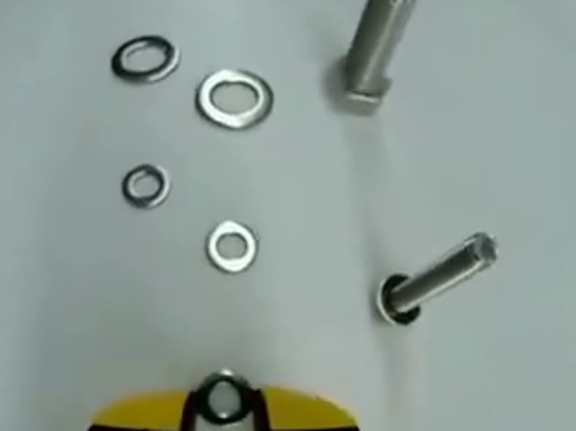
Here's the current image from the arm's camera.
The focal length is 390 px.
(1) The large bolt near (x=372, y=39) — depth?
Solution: It's about 15.4 centimetres away.
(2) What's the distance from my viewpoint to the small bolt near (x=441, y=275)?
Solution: I'd say 10.8 centimetres.
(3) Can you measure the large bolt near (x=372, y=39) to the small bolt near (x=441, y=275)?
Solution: 10.2 centimetres
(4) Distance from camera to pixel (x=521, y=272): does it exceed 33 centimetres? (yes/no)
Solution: no
